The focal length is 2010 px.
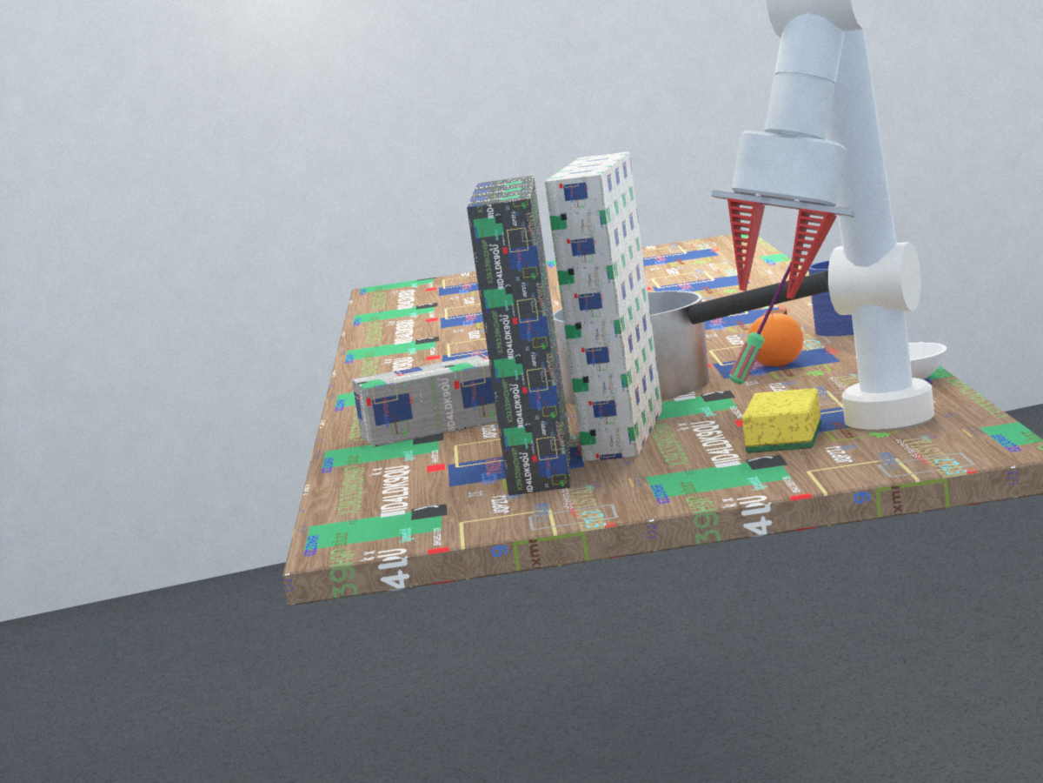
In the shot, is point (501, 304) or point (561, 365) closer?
point (501, 304)

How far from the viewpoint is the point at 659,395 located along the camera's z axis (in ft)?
6.999

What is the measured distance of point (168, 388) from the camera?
5.065m

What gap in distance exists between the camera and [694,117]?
5.335 meters

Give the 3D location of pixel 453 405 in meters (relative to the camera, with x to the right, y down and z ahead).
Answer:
(-0.074, 0.016, 2.184)

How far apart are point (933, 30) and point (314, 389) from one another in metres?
1.944

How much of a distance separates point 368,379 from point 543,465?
0.386m

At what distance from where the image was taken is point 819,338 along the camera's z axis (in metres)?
2.412

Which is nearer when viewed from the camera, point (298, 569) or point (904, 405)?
point (298, 569)

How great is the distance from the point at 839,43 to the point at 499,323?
0.408m

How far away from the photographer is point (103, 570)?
5.091 meters

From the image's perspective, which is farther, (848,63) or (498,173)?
(498,173)

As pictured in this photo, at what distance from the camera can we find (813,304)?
2.433 metres

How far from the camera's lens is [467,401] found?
218.8cm

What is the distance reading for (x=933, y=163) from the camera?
5.544m

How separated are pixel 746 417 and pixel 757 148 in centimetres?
33.5

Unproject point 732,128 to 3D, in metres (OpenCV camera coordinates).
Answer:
(0.562, -0.701, 5.369)
